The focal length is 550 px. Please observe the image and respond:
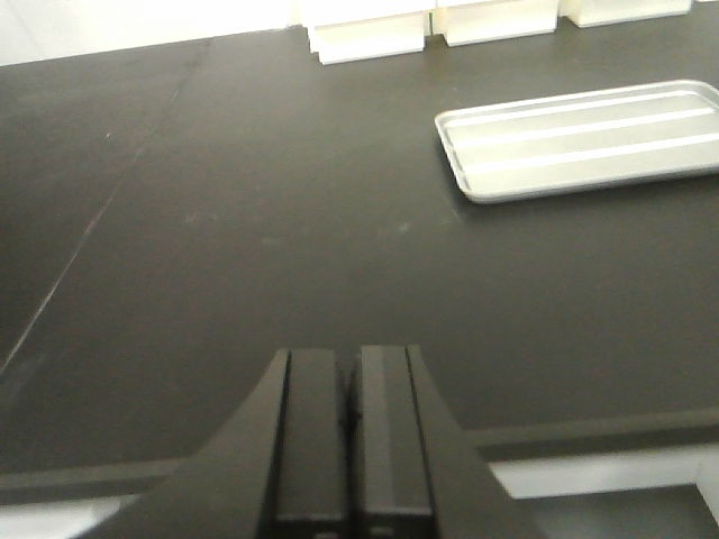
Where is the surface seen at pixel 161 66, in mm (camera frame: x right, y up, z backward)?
(-264, 255, -778)

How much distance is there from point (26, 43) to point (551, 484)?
969mm

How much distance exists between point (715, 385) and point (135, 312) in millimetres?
323

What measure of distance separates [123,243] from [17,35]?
25.71 inches

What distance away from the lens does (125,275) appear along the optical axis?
38.8 cm

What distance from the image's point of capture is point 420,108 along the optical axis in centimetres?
54.3

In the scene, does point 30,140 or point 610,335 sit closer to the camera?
point 610,335

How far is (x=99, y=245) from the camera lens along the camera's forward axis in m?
0.423

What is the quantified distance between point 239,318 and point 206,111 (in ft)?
1.164

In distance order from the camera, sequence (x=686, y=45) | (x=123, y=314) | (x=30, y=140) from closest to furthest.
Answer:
1. (x=123, y=314)
2. (x=686, y=45)
3. (x=30, y=140)

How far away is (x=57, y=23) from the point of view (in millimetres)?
853

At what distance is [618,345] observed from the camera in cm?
28.2

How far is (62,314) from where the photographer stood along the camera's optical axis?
0.363 m

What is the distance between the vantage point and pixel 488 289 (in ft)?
1.069

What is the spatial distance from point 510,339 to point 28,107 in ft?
2.290

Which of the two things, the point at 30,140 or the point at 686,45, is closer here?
the point at 686,45

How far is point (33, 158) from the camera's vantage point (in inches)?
22.75

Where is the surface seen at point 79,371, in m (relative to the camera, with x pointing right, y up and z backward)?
(-0.156, -0.072, -0.320)

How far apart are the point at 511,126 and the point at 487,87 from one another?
0.332 feet

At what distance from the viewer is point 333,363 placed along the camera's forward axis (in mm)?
110

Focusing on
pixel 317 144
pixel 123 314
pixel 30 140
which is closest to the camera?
pixel 123 314

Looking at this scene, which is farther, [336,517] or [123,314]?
[123,314]

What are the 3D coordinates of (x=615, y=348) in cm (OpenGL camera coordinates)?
(13.5, -5.1, -28.1)
